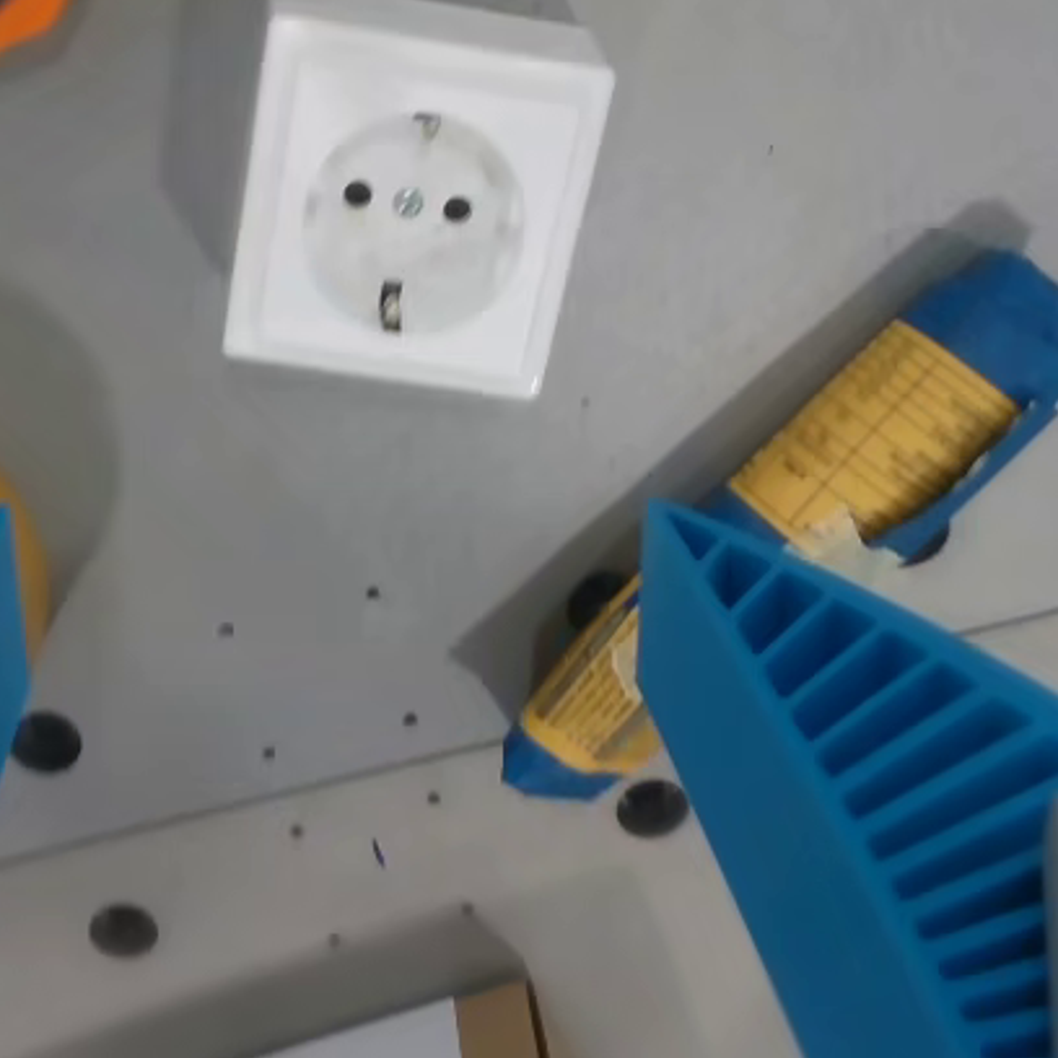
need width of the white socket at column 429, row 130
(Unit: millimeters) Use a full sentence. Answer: The breadth of the white socket at column 429, row 130 is about 60 millimeters.
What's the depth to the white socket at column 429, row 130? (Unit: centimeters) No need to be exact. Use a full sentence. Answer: In camera coordinates, the white socket at column 429, row 130 has a depth of 28 centimeters.
